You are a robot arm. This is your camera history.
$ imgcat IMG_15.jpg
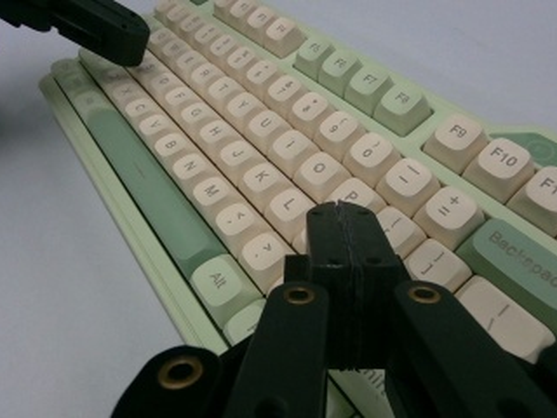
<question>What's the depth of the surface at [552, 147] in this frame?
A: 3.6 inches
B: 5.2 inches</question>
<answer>B</answer>
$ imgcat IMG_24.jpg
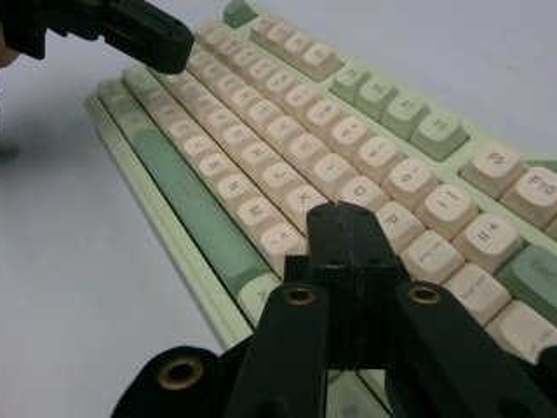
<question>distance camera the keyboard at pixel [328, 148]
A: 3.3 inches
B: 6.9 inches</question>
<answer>B</answer>
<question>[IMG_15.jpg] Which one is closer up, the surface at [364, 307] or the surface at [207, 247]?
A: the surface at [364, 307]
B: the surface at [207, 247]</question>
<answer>A</answer>
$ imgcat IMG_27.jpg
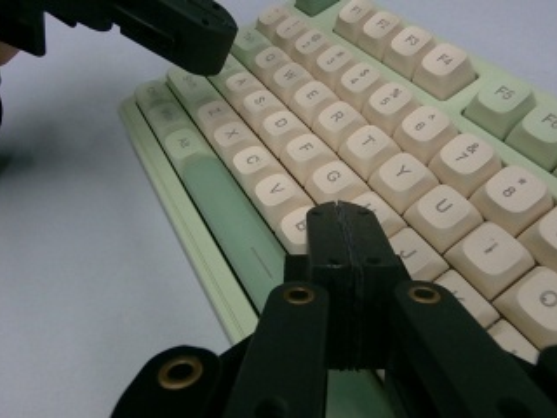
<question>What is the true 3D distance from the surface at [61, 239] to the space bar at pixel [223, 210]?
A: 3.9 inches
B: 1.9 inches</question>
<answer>A</answer>
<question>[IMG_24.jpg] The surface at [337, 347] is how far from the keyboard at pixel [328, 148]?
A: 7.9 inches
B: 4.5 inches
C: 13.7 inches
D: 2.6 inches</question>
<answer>B</answer>
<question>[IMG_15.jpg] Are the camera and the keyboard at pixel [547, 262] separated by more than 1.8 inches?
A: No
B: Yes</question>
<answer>B</answer>
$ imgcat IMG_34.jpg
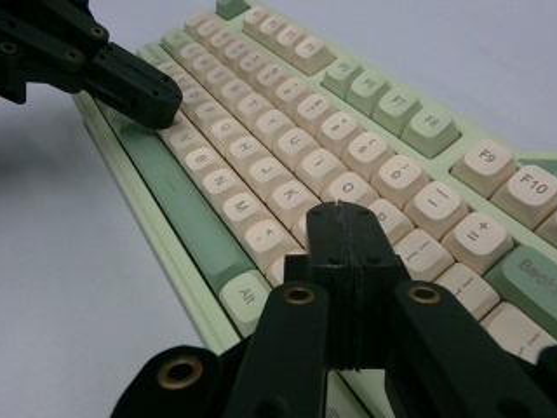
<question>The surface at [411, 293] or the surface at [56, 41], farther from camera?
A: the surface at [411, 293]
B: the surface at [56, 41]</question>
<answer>B</answer>
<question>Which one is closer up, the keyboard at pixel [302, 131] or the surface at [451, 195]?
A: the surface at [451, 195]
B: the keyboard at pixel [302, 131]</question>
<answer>A</answer>
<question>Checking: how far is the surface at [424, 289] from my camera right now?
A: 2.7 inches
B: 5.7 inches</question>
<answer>A</answer>
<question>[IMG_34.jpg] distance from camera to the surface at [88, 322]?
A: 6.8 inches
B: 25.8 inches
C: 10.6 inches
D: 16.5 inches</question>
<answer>A</answer>
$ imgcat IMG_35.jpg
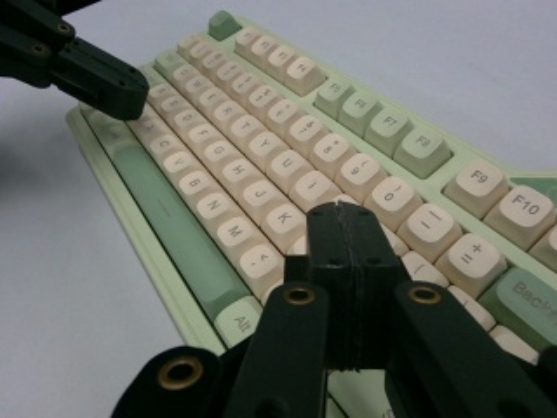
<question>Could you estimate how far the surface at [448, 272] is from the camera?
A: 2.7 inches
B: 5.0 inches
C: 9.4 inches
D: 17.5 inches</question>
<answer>B</answer>
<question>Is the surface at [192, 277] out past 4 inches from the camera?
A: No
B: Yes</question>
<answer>B</answer>
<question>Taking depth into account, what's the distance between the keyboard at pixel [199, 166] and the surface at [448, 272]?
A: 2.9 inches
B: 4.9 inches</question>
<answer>B</answer>
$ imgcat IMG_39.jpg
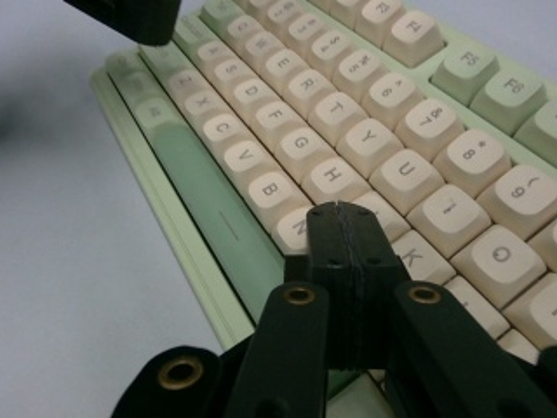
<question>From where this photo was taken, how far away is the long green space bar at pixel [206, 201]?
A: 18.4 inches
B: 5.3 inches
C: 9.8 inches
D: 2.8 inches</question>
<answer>B</answer>
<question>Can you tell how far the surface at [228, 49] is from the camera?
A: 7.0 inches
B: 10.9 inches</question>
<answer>A</answer>
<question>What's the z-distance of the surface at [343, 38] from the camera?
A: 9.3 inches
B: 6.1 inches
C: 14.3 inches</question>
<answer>B</answer>
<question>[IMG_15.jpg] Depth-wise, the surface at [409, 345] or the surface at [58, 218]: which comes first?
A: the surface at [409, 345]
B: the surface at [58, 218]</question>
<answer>A</answer>
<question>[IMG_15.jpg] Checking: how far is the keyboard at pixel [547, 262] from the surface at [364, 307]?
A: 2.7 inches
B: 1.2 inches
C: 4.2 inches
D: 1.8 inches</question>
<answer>A</answer>
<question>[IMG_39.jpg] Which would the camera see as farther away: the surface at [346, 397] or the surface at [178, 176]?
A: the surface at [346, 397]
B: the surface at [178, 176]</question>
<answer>B</answer>
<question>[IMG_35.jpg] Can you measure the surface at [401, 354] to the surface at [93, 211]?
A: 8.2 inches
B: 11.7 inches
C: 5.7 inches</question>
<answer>A</answer>
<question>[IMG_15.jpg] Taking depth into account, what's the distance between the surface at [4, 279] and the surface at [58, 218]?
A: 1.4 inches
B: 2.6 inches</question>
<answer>A</answer>
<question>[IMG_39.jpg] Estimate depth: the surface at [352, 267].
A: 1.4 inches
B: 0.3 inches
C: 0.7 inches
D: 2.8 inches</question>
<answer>D</answer>
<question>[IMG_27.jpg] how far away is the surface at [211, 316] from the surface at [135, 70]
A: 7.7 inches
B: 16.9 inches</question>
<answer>A</answer>
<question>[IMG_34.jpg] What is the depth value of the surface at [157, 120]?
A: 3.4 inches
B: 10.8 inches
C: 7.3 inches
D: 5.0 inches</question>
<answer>C</answer>
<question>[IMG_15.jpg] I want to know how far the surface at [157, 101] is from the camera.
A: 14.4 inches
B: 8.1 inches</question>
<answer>B</answer>
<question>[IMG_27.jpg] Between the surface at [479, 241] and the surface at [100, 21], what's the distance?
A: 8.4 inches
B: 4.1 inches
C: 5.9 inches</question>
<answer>C</answer>
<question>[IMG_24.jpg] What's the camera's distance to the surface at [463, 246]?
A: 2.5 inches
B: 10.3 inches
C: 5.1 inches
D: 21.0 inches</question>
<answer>C</answer>
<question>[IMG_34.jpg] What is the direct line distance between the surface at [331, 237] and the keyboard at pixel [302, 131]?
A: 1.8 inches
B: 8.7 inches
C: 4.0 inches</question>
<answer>C</answer>
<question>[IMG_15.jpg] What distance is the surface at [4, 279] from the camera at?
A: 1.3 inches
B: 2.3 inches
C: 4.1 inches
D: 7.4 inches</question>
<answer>D</answer>
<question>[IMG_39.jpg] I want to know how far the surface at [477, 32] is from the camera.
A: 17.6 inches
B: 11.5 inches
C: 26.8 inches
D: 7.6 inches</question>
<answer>D</answer>
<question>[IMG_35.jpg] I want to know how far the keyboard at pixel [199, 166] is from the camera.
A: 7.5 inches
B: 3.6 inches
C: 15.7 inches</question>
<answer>A</answer>
